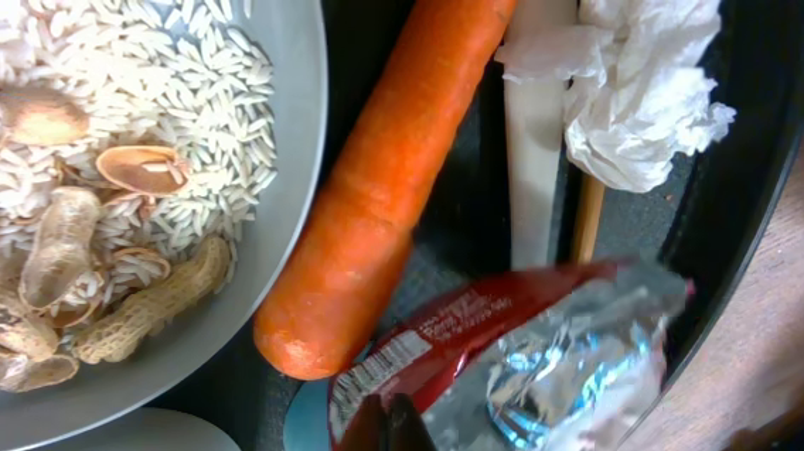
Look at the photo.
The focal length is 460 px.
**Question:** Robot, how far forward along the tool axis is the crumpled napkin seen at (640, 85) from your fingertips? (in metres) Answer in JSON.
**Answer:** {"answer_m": 0.059}

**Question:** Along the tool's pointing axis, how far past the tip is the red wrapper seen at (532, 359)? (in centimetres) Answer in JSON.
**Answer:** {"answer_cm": 1.5}

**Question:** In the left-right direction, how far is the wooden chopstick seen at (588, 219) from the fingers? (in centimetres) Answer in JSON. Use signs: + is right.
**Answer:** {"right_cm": 7.0}

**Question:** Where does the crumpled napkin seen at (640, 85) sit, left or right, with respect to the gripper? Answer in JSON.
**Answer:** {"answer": "right"}

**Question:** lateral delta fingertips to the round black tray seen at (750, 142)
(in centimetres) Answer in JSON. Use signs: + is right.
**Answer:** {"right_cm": 12.8}

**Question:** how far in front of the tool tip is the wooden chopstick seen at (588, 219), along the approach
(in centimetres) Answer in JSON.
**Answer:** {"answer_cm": 8.1}

